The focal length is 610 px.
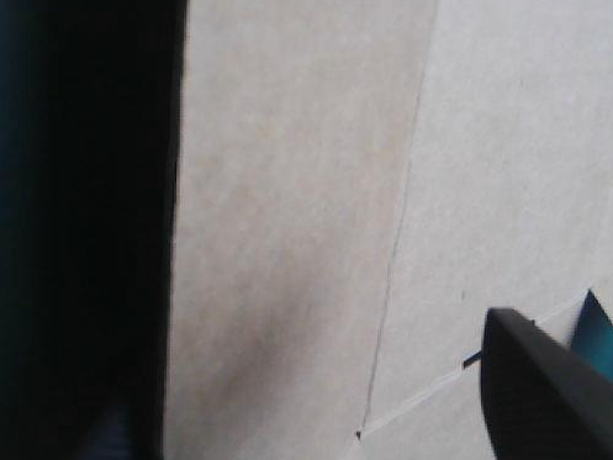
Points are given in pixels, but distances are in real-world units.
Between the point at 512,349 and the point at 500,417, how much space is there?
15 millimetres

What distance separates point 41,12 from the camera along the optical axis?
0.291ft

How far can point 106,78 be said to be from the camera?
0.10 metres

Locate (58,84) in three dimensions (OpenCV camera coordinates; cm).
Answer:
(-3.8, -2.2, 9.4)

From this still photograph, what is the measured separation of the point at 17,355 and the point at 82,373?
0.042 ft

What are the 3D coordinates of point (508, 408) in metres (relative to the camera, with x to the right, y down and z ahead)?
(0.035, 0.031, 0.106)

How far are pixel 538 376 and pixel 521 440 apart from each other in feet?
0.05

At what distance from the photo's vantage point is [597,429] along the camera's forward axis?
7.7cm

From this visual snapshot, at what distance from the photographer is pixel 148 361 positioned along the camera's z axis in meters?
0.10

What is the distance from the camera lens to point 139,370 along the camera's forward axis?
9.7 cm

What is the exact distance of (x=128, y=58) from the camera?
0.327ft

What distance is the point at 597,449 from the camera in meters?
0.07

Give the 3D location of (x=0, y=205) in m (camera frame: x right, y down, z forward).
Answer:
(-0.047, -0.004, 0.096)

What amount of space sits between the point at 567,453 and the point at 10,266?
0.09 m

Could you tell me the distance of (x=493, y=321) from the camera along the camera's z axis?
0.11 metres

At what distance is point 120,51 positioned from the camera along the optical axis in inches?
3.87
